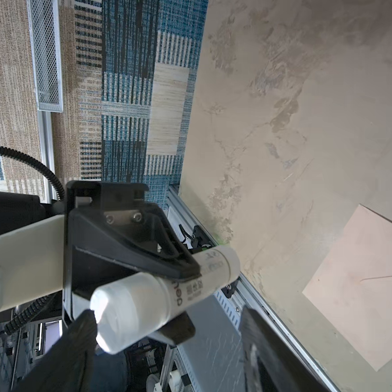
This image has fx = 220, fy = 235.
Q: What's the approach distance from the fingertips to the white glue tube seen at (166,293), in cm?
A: Roughly 1.2 cm.
